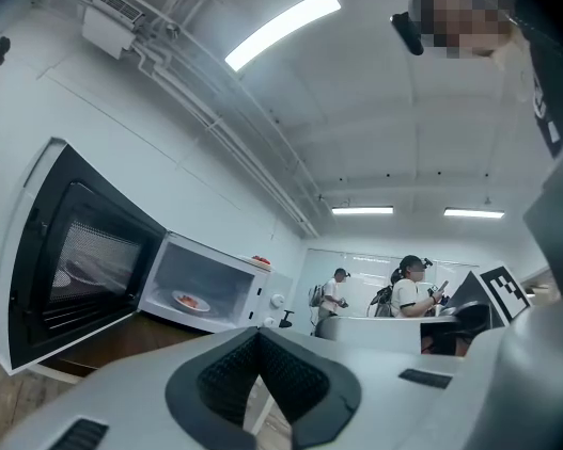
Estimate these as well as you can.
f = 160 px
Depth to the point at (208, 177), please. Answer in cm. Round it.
approximately 233 cm
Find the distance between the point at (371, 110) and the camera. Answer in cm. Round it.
approximately 212 cm
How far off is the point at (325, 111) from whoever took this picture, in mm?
approximately 2362 mm
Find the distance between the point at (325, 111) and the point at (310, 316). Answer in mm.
approximately 3998 mm
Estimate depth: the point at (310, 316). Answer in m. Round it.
approximately 3.31 m
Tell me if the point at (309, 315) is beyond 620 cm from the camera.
no
